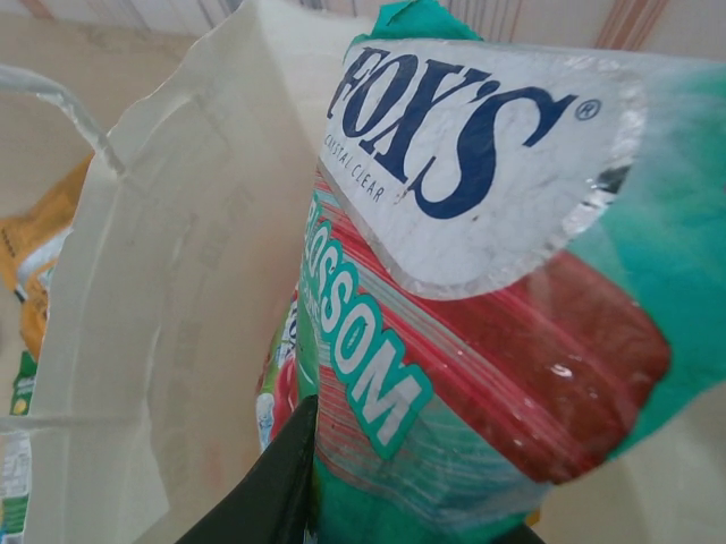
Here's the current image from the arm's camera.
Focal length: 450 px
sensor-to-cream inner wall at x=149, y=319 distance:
17.3 centimetres
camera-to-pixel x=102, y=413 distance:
14.4 centimetres
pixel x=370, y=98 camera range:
9.7 centimetres
